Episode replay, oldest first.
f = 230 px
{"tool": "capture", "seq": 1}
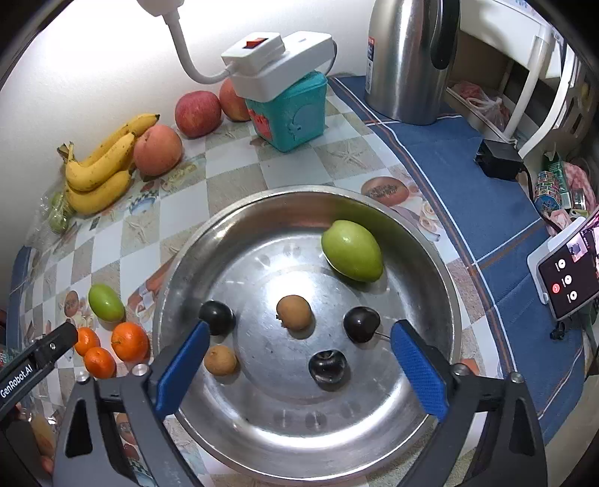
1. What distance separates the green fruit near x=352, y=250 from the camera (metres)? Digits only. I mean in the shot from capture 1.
0.159
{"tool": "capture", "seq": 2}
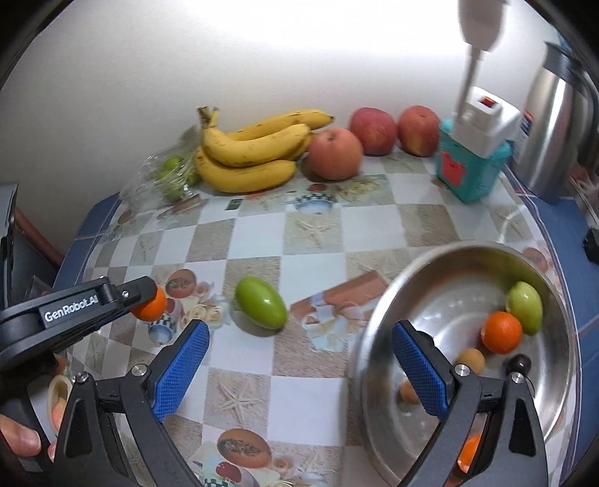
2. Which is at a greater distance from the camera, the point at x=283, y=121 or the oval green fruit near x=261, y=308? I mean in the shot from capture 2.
point at x=283, y=121
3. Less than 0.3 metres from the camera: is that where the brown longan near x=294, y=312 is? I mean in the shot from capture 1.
Yep
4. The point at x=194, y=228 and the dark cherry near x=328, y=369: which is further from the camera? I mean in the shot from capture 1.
point at x=194, y=228
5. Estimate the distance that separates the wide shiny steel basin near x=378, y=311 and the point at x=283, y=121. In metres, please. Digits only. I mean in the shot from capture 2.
0.279
